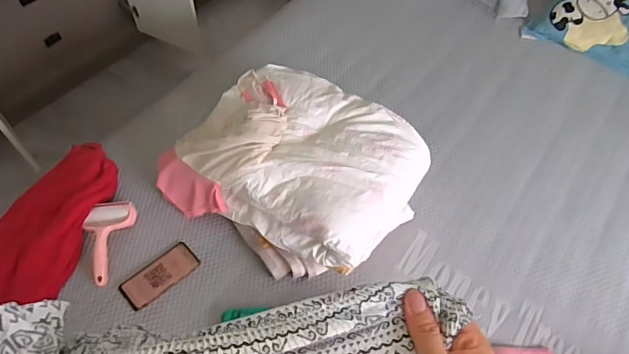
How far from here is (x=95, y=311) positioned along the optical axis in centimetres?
88.7

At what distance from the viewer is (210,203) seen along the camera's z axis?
3.093 ft

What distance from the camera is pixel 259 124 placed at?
0.915m

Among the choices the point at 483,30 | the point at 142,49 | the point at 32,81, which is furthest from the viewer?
the point at 142,49

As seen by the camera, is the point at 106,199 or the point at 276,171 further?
the point at 106,199

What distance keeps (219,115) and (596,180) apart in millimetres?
962

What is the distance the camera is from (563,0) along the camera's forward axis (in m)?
1.415

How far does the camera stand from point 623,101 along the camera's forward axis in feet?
4.166

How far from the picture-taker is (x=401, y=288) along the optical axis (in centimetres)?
33.2

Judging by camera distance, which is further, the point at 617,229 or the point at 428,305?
the point at 617,229

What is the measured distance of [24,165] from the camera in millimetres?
1530

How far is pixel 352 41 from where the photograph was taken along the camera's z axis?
1.374 metres

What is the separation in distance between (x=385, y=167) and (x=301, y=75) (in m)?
0.346

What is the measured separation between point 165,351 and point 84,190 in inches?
32.72

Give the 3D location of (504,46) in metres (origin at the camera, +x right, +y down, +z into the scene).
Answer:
(0.604, -0.413, 1.407)

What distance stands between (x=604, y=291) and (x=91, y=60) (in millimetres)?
2036

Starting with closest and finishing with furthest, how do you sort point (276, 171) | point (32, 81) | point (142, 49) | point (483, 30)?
point (276, 171), point (483, 30), point (32, 81), point (142, 49)

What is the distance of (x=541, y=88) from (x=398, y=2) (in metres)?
0.533

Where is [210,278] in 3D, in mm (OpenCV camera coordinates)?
(-220, 215, 941)

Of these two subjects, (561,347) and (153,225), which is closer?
(561,347)

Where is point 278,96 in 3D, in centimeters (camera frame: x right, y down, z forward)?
(-8.2, -18.5, 101.7)

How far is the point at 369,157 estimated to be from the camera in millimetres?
919

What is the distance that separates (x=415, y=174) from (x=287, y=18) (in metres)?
0.721
